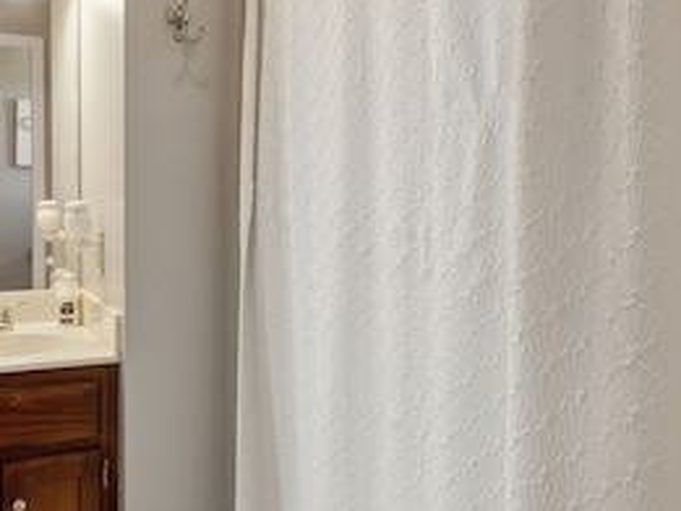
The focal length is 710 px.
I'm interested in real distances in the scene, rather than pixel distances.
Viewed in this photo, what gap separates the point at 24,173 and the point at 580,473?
2056 millimetres

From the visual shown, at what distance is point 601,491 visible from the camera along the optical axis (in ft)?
3.07

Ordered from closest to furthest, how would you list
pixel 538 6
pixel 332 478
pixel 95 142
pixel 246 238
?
pixel 538 6, pixel 332 478, pixel 246 238, pixel 95 142

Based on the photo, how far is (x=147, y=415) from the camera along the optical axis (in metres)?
1.89

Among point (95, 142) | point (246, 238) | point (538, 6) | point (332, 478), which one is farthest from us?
point (95, 142)

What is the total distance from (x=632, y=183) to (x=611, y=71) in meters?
0.15

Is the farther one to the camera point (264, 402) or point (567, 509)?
point (264, 402)

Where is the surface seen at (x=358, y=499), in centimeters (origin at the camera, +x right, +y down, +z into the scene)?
(3, 49, 149)

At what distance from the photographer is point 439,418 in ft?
4.04

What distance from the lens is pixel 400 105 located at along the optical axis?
4.25 ft

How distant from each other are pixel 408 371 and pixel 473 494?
0.24m

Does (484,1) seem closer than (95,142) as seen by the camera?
Yes

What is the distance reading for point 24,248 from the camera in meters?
2.35

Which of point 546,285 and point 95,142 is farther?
point 95,142

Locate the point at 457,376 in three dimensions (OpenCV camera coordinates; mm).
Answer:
(182, 192, 1189)

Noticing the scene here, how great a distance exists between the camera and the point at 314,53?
1540mm

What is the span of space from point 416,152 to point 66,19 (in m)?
1.61

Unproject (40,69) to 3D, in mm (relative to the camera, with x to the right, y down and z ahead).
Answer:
(-1060, -658, 2338)

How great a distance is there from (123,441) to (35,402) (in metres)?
0.26

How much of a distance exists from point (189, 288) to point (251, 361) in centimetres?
28

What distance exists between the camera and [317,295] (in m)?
1.55

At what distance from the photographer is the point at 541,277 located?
970 mm

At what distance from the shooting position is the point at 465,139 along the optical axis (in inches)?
44.4
